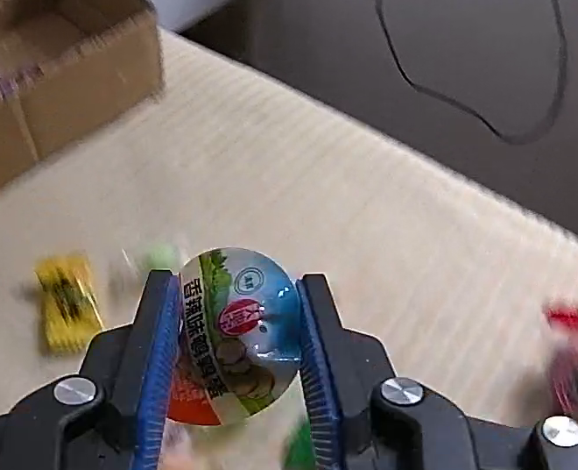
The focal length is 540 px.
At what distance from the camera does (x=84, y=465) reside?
0.222 ft

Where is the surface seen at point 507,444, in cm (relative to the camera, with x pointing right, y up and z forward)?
(3.6, -3.5, 7.8)

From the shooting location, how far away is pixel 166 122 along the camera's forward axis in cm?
32.1

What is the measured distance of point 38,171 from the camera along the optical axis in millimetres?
290

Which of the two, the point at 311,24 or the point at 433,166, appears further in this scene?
the point at 311,24

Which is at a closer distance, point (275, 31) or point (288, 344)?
point (288, 344)

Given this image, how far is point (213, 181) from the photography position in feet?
0.964

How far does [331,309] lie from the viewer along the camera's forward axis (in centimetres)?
11.0

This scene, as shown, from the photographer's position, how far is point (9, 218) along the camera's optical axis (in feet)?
0.880

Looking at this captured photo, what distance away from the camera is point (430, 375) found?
0.234 m

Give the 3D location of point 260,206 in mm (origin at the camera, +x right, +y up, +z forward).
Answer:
(-15, 15, 285)

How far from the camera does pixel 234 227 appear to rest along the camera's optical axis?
27.6cm

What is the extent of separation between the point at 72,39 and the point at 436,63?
0.409 m

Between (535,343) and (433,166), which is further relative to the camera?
(433,166)

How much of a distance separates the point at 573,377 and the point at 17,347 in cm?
24.5

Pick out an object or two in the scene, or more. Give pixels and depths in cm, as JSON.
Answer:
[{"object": "round snack packet", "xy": [237, 331], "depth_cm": 11.0}, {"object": "tabletop", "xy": [489, 231], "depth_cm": 28.2}, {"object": "yellow packet", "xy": [66, 302], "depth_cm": 23.5}]

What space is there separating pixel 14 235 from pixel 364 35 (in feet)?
1.629

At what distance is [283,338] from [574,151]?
22.74 inches
